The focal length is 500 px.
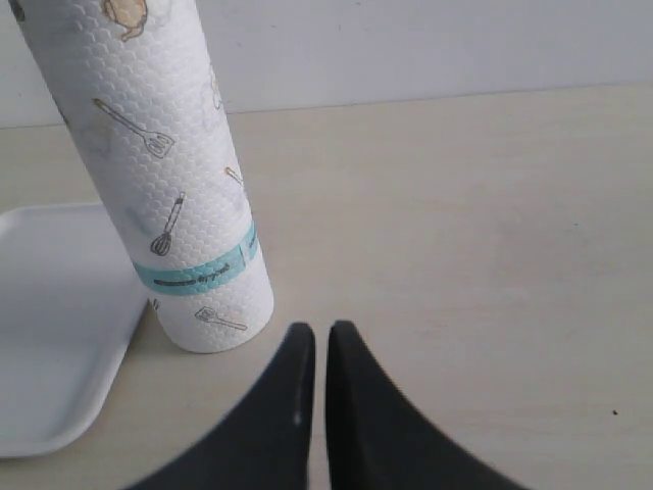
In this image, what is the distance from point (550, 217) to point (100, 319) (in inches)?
14.63

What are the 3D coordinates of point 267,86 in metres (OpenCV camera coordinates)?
(-0.075, -0.180, 0.659)

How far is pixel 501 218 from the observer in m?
0.436

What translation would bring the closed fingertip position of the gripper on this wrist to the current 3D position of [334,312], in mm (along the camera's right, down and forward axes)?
(7, 33, 243)

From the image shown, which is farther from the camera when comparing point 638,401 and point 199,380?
point 199,380

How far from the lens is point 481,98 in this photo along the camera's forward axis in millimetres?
645

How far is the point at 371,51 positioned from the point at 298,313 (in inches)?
15.32

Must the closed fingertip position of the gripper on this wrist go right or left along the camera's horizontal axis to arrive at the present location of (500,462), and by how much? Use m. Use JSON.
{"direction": "right", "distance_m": 0.092}

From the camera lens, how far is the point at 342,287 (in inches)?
15.18

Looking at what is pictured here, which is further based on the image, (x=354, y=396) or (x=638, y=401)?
(x=638, y=401)

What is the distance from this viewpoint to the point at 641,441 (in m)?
0.267

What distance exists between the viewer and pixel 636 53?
618 millimetres

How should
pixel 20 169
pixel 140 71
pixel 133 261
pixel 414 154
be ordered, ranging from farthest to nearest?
pixel 20 169 > pixel 414 154 > pixel 133 261 > pixel 140 71

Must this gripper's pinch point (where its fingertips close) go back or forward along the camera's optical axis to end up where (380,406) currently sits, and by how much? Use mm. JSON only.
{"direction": "back", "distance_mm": 39}

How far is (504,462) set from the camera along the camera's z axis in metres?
0.265

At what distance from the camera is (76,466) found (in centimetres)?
28.8

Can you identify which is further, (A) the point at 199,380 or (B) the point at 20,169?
(B) the point at 20,169

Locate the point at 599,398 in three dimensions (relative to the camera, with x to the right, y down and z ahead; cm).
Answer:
(15.7, 10.0, 29.0)

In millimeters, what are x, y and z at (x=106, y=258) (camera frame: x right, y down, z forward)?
(-190, 30, 440)

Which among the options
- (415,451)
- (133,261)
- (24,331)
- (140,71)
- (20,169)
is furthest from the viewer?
(20,169)

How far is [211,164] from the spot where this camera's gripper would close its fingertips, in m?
0.178

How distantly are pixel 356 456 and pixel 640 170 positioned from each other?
1.663 feet

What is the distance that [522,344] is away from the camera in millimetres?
325

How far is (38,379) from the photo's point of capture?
341mm

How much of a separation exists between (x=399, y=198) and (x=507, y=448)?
252 mm

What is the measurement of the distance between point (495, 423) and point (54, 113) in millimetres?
672

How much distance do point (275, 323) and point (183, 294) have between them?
0.079 meters
